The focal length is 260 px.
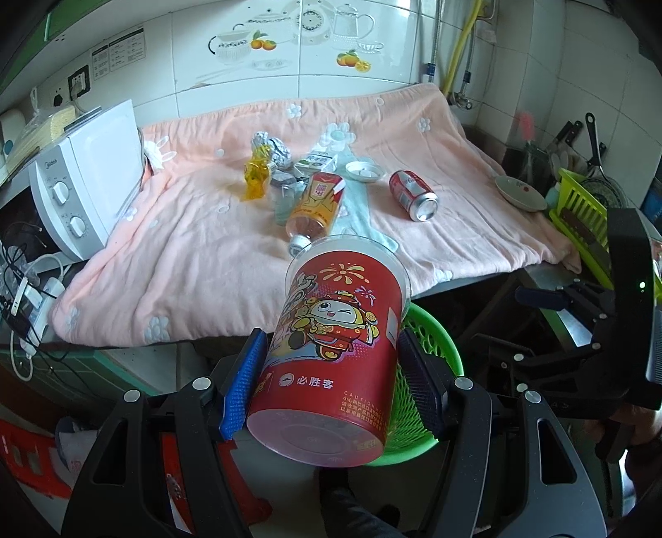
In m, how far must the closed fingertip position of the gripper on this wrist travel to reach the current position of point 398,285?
0.044

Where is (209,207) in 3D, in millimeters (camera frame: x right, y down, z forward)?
(-243, -118, 450)

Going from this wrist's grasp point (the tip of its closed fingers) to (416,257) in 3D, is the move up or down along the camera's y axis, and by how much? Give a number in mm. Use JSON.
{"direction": "up", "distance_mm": 50}

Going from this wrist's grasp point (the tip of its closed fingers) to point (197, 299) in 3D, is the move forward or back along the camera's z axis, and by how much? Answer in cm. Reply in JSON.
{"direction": "forward", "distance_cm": 16.8}

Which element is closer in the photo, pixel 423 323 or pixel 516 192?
pixel 423 323

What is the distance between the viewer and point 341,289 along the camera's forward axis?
4.54 inches

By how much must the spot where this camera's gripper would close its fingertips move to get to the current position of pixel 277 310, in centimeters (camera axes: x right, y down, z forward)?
(-6.7, 1.7, 16.8)

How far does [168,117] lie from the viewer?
0.479m

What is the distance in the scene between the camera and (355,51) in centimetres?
49.4

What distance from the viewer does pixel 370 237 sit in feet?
1.356

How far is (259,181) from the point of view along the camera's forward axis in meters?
0.447

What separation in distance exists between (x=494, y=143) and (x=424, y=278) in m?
0.700

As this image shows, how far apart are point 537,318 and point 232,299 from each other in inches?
24.09

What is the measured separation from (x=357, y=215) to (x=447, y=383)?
40.4cm

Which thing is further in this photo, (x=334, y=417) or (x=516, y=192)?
(x=516, y=192)

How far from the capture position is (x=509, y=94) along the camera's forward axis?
21.03 inches

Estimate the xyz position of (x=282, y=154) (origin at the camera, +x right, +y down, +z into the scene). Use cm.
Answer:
(-11.1, -24.8, 51.6)

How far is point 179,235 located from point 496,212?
67.8cm

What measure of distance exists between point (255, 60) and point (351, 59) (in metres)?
0.253

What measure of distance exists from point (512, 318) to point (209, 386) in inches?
26.04

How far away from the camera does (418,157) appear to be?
650 mm

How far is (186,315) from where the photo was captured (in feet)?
0.908

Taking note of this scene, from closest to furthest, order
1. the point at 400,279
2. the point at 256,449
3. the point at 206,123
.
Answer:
the point at 400,279 < the point at 206,123 < the point at 256,449

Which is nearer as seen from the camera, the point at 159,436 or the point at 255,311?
the point at 159,436

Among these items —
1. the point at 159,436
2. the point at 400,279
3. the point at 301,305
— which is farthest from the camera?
the point at 400,279

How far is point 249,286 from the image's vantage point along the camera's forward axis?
325 millimetres

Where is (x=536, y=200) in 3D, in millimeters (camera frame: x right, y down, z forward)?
(603, -197, 561)
